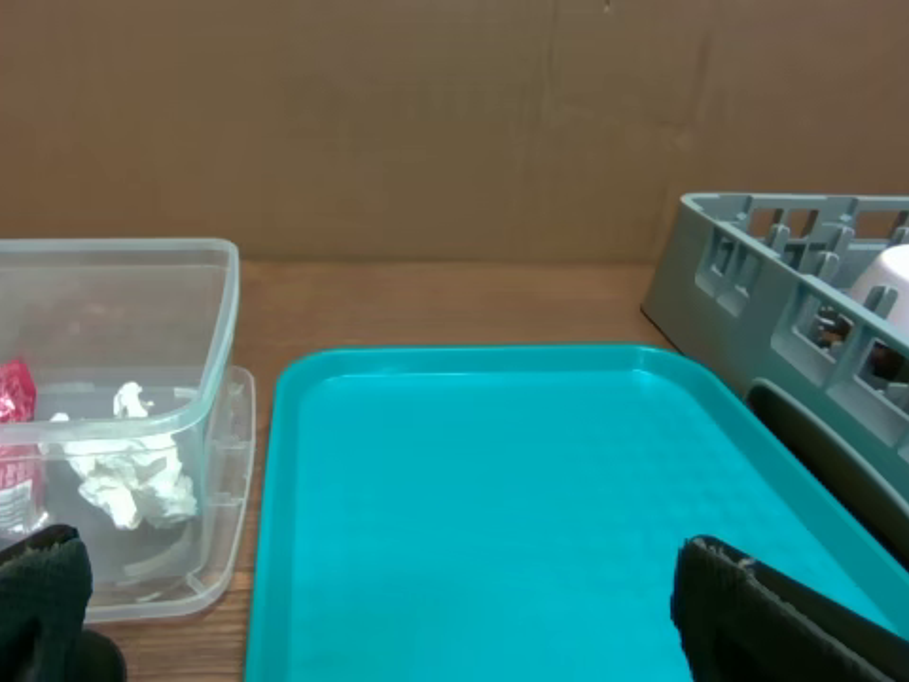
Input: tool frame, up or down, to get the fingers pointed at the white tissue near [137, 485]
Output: Down.
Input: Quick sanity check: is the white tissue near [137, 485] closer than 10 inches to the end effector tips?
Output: Yes.
